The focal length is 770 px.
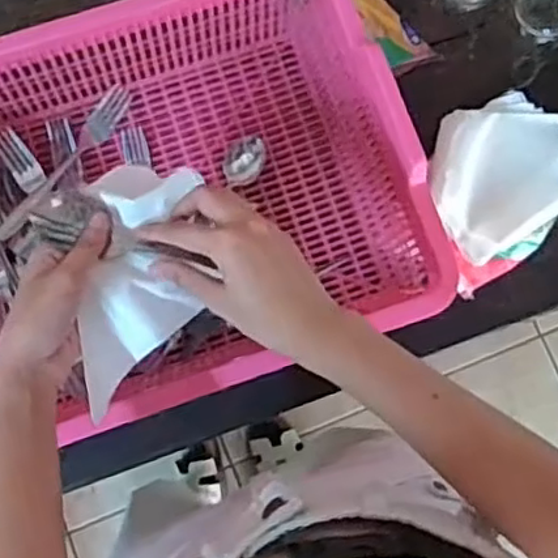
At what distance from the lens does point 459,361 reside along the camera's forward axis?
133.2 centimetres

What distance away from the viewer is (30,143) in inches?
25.87

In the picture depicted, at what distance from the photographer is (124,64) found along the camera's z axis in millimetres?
672

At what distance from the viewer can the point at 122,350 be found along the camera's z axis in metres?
0.514

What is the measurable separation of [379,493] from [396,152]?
0.846 feet

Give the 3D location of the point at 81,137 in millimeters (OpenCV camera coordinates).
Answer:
(-175, -126, 668)

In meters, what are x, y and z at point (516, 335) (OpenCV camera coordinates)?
(0.406, 0.094, 1.367)

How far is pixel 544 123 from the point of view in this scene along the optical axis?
0.662 metres

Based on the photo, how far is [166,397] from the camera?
1.803 feet

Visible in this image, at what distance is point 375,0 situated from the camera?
677 mm

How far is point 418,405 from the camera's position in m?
0.448

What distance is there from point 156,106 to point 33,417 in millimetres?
332

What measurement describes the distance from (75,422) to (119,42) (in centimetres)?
34.0

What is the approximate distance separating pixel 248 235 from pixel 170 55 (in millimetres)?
294

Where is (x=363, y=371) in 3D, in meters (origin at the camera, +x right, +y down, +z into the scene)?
(0.048, 0.053, 0.453)

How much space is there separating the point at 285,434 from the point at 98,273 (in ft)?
2.830

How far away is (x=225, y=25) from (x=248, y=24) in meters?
0.021

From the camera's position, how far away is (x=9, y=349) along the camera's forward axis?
1.481ft
